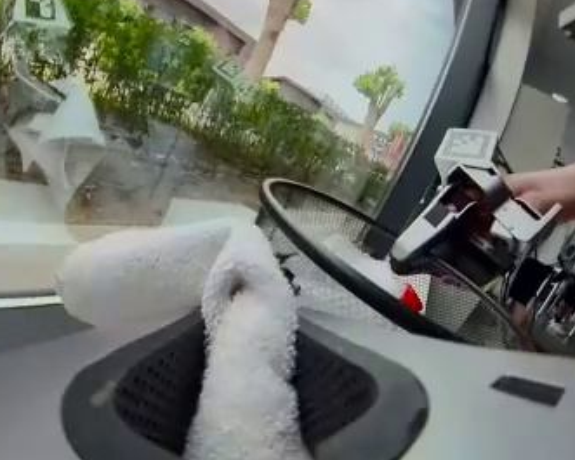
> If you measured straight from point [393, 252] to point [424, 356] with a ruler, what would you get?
0.222 meters
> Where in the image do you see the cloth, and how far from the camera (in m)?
[244, 375], 0.092 meters
